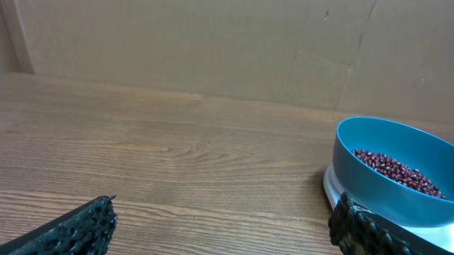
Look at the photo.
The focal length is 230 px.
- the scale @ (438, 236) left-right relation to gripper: right
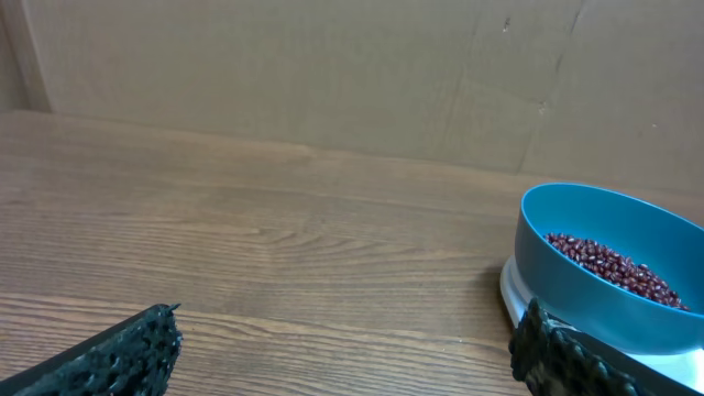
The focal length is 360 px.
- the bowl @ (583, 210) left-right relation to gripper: right
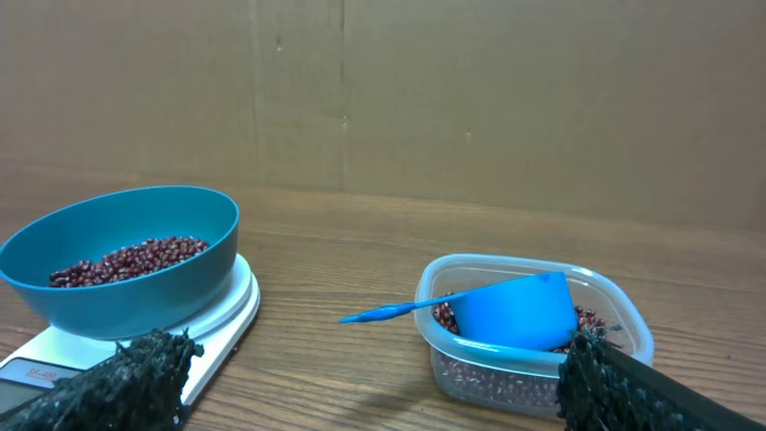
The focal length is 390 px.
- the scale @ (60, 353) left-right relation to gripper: left
